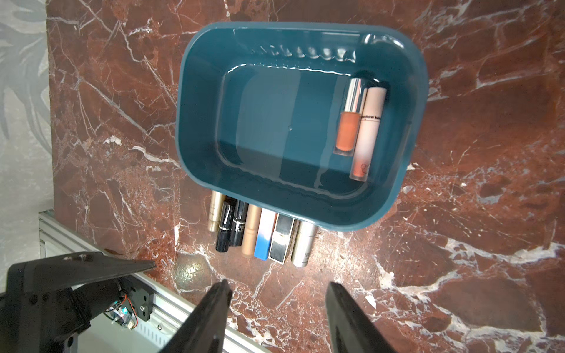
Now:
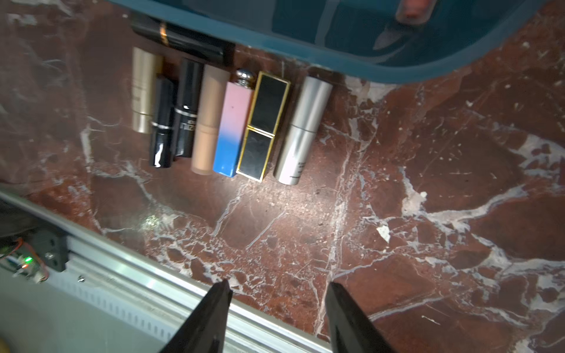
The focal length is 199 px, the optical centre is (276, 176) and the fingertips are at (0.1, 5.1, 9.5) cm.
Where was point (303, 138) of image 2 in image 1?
[307, 240]
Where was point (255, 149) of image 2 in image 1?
[279, 245]
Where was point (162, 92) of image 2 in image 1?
[226, 210]
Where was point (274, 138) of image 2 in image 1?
[290, 238]
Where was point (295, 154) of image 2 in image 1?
[303, 248]
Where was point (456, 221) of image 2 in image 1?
[419, 294]
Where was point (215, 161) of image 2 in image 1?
[255, 250]
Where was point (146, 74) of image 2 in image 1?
[217, 201]
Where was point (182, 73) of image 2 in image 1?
[237, 201]
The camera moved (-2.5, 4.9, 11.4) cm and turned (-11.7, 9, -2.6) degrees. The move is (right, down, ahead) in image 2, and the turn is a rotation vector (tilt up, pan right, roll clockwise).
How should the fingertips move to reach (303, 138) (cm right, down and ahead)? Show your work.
In image 1: (307, 240)
Lens distortion: small, but non-square pixels can throw off triangulation
Estimated depth ≈ 14.7 cm
Right of the camera ≈ 2.0 cm
Down from the camera ≈ -2.6 cm
From the fingertips = (right, down, depth) - fingertips = (2.0, -2.6, 14.7) - (0.1, 5.1, 9.5) = (1.9, -7.7, 5.2) cm
Between the fingers? no
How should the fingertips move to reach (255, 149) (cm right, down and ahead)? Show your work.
In image 1: (279, 245)
Lens distortion: small, but non-square pixels can throw off triangulation
Estimated depth ≈ 15.6 cm
Right of the camera = (x - centre x) * depth / focal length = (255 - 276) * 15.6 / 199 = -1.6 cm
Down from the camera = (y - centre y) * depth / focal length = (149 - 176) * 15.6 / 199 = -2.1 cm
From the fingertips = (right, down, depth) - fingertips = (-1.6, -2.1, 15.6) - (0.1, 5.1, 9.5) = (-1.7, -7.2, 6.1) cm
Between the fingers? no
